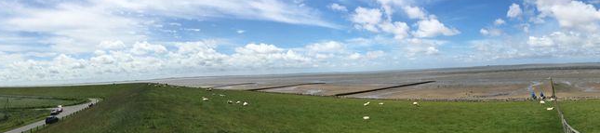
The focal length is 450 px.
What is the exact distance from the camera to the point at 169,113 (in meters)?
30.9

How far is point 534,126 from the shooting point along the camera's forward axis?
36675 millimetres

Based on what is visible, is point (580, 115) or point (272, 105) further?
point (272, 105)

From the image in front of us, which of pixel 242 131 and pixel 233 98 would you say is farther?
pixel 233 98

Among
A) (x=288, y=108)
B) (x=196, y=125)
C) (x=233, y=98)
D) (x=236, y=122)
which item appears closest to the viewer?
(x=196, y=125)

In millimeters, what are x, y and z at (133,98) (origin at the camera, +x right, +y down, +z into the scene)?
(-19240, 3659, 49452)

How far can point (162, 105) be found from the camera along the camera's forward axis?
35.8 m

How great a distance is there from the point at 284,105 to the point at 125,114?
21.4 metres

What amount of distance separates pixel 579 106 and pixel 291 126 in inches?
1056

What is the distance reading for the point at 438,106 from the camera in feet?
164

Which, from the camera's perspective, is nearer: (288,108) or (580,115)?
(580,115)

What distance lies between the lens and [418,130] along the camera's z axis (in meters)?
35.9

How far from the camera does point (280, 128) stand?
3234cm

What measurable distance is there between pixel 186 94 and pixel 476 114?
108 ft

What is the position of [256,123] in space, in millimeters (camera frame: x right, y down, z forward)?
(-3510, 4316, 34491)

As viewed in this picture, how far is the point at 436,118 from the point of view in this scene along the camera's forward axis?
42.0 m

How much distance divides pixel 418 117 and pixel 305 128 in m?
13.2

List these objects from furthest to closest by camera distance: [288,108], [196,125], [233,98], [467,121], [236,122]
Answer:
[233,98] → [288,108] → [467,121] → [236,122] → [196,125]

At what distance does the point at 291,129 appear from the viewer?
107 ft

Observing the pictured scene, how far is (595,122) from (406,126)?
11.6 m

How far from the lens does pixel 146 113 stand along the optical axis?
102 ft

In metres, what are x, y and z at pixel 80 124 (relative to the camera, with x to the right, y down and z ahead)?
(-21.13, 5.59, 40.06)

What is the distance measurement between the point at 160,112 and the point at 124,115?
3.80 meters
